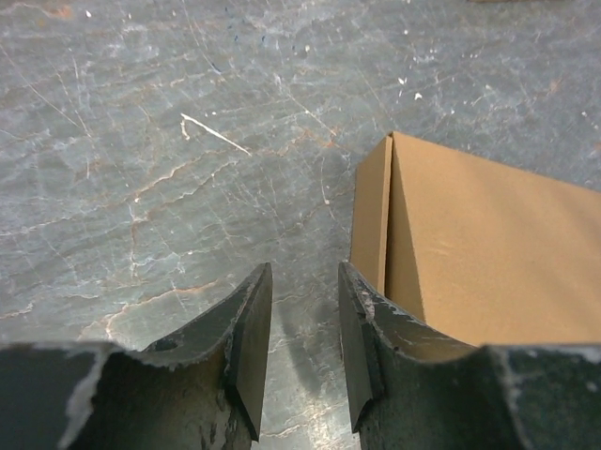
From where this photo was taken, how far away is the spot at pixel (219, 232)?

0.297 metres

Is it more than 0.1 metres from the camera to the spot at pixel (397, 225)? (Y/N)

Y

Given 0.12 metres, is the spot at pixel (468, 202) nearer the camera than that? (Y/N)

N

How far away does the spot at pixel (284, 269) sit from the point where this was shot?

0.304 metres

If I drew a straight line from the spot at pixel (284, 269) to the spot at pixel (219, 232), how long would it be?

0.061 metres

